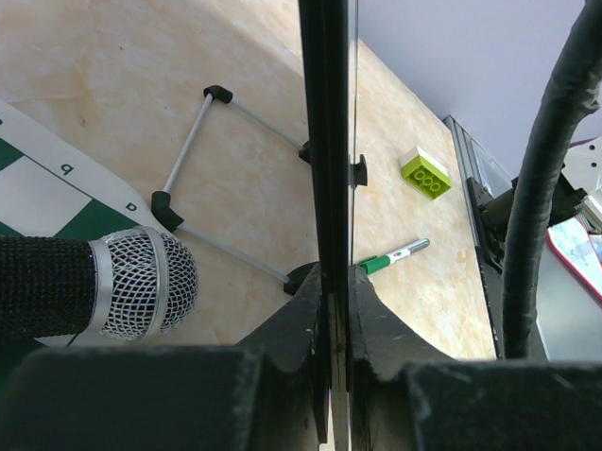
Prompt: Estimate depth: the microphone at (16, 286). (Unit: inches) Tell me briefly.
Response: Around 5.5 inches.

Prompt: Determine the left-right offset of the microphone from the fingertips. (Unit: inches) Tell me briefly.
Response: Estimate: 4.3 inches left.

